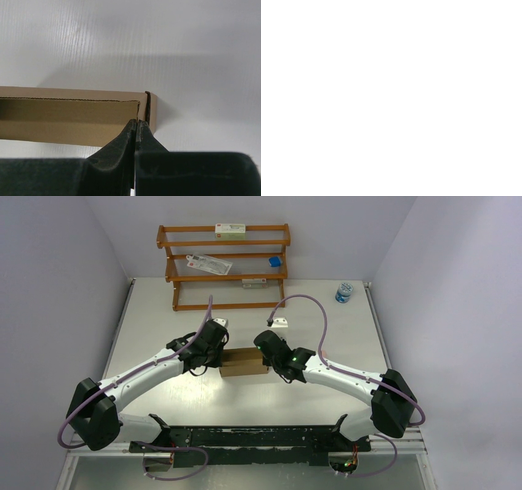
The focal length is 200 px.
**Question:** In this picture, how far from the camera is the box at (54, 116)? In m, please. Roughly is fine. Leave out the unit.
**Answer:** 0.19

**Question:** Tell me the distance between the spot at (141, 5) and the box at (54, 116). In m, please. Roughly is fine. Leave out the unit.
**Answer:** 0.19

**Question:** Range to the spot at (217, 72)? In m, please. Roughly is fine. Leave out the unit.
**Answer:** 0.25

**Question:** Which of the spot at (38, 60) or the spot at (250, 90) is the shorter distance from the camera?
**Answer:** spot at (250, 90)

